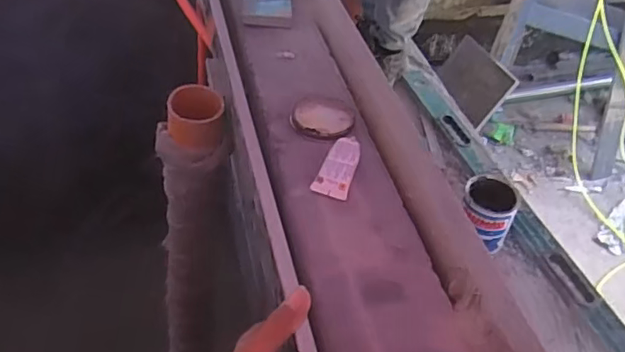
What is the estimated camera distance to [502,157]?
2.420m

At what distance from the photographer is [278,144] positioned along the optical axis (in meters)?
0.750

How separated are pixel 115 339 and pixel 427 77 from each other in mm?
1337

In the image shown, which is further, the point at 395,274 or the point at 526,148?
the point at 526,148

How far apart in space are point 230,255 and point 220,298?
10.2 cm

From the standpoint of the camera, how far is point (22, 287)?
1.837 m

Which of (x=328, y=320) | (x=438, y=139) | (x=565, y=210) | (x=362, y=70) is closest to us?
(x=328, y=320)

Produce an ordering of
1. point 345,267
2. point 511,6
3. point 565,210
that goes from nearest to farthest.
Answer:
point 345,267 → point 511,6 → point 565,210

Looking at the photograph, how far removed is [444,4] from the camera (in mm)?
2123

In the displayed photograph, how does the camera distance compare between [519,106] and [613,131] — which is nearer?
[613,131]

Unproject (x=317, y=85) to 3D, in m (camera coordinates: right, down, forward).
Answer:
(0.007, -0.137, 0.855)

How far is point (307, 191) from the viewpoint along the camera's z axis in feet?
2.235

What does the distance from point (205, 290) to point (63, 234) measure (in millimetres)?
821

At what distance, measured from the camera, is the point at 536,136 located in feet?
8.247

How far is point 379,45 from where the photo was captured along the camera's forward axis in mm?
1313

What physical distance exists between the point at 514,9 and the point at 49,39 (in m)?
1.536

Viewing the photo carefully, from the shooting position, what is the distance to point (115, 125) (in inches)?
66.47

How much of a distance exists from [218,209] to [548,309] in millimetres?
681

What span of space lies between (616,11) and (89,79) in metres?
1.935

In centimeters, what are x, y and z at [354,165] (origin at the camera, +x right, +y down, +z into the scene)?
(5.3, -1.3, 70.8)

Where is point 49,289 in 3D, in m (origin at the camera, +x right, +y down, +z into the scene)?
(-0.868, 0.376, 1.867)

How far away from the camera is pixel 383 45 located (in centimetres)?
130.5

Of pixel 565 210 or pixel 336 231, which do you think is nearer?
pixel 336 231
